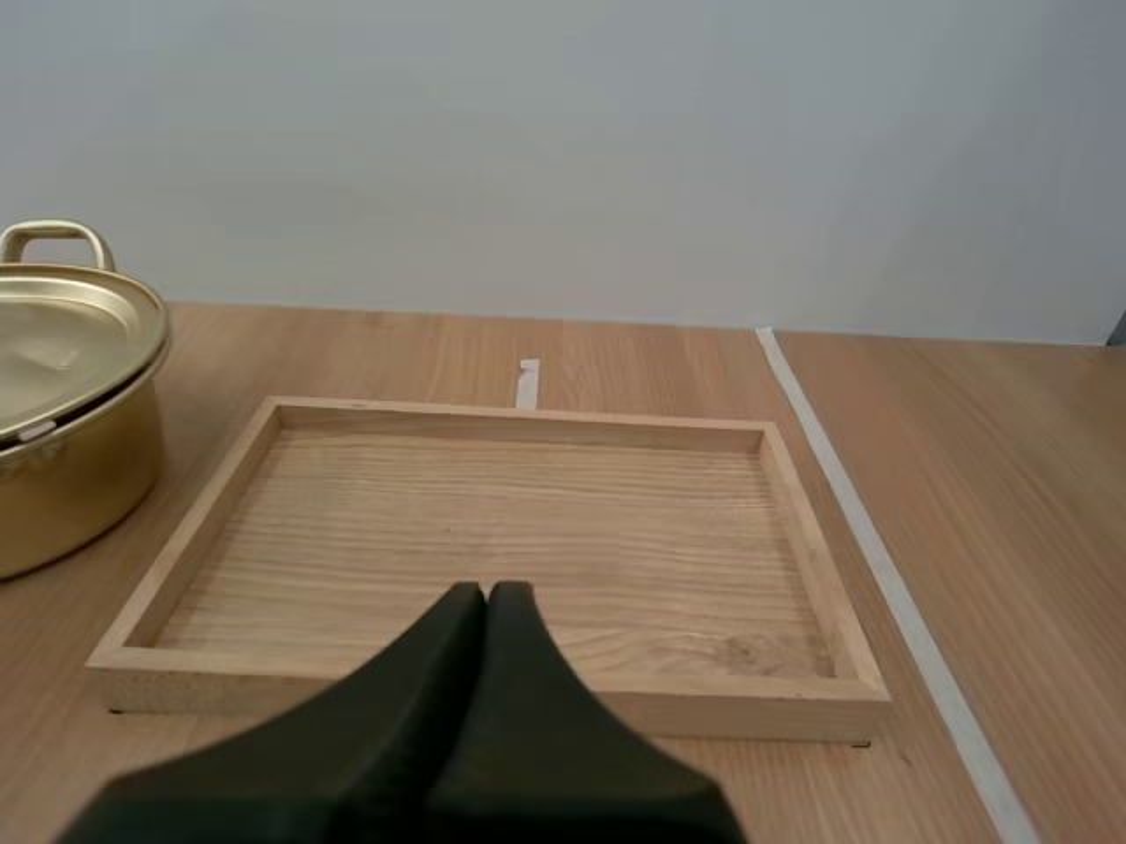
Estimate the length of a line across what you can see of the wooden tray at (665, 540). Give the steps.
Actual span ≈ 26.0 cm
Edges: (160, 552), (840, 582)
Span in pixels = √((840 − 160)² + (582 − 552)²) = 681 px
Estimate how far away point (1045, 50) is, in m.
0.380
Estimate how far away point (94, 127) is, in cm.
40.7
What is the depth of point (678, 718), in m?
0.226
